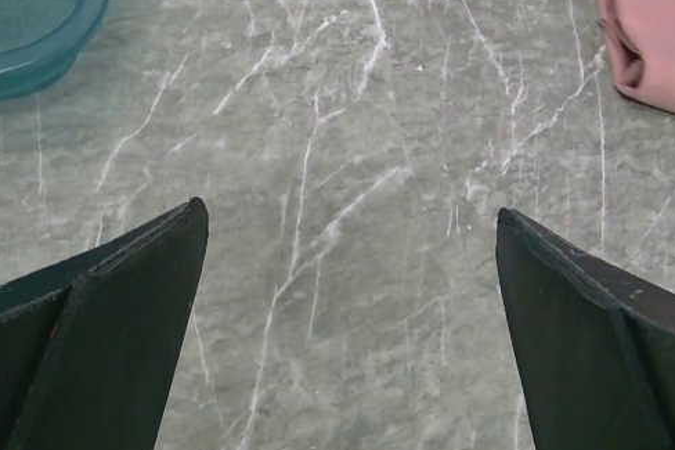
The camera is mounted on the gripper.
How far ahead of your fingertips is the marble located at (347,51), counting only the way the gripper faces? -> 30.4 centimeters.
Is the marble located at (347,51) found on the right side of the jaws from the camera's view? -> Nope.
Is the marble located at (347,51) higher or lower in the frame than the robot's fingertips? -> Higher.
